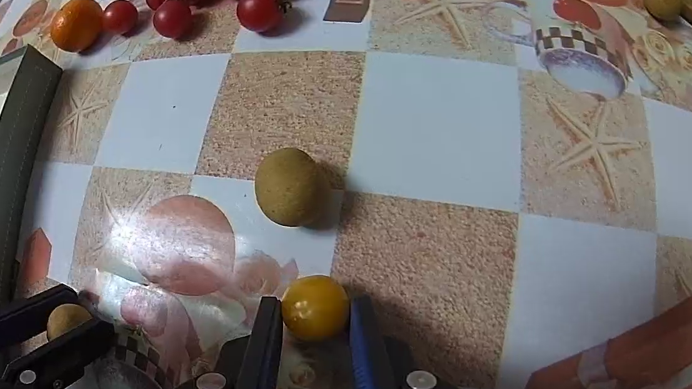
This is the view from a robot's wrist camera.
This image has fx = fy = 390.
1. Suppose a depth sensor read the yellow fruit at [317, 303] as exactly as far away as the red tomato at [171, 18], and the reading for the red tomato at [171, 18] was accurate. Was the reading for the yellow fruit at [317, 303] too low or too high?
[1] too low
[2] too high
2
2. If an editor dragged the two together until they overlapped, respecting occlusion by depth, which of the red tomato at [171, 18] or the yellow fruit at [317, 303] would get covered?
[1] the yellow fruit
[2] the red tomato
2
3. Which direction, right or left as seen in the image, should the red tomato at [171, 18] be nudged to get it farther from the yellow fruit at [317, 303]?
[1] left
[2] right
1
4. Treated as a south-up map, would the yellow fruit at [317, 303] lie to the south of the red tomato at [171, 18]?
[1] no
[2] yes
1
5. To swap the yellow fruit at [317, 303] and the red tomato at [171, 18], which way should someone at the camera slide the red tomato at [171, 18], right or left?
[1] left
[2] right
2
